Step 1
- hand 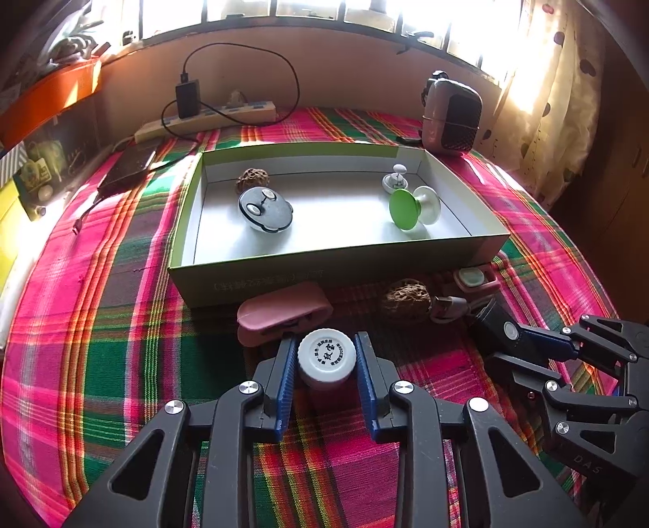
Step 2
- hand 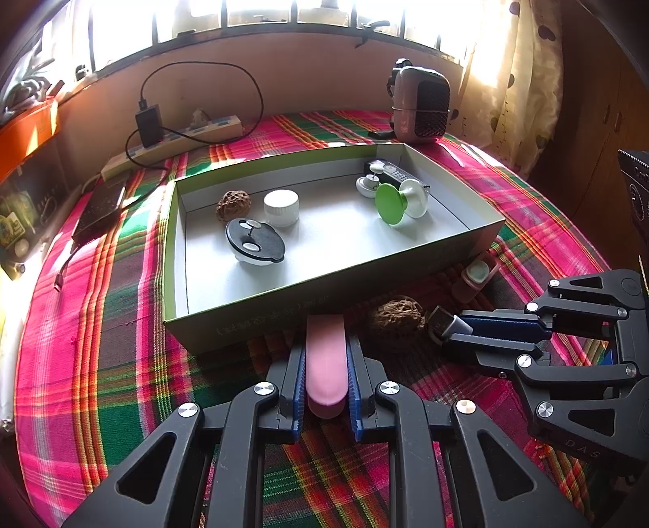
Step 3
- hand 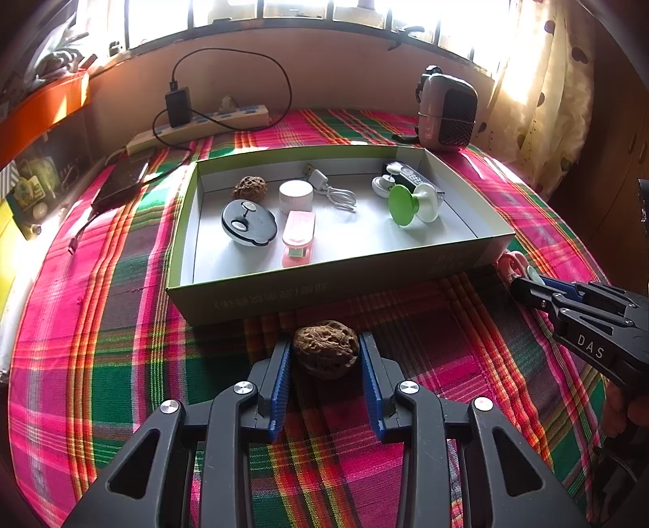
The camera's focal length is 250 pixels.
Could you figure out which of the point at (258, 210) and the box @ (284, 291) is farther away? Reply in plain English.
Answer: I think the point at (258, 210).
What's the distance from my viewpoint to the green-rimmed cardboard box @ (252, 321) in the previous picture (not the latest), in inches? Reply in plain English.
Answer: 4.5 inches, roughly.
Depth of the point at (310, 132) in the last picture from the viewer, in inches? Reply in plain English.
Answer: Roughly 13.3 inches.
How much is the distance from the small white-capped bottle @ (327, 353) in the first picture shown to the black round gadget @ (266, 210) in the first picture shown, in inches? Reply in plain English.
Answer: About 4.3 inches apart.
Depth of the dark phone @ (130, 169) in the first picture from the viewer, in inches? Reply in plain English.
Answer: 8.5 inches, roughly.
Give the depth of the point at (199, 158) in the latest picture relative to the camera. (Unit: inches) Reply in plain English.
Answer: Estimated at 10.6 inches.
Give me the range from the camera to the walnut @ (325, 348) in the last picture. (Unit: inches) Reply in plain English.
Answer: I'd estimate 4.0 inches.
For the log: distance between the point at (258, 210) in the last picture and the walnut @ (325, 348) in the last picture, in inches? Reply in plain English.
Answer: Around 4.6 inches.
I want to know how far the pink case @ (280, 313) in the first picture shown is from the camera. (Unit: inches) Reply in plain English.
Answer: Estimated at 4.5 inches.
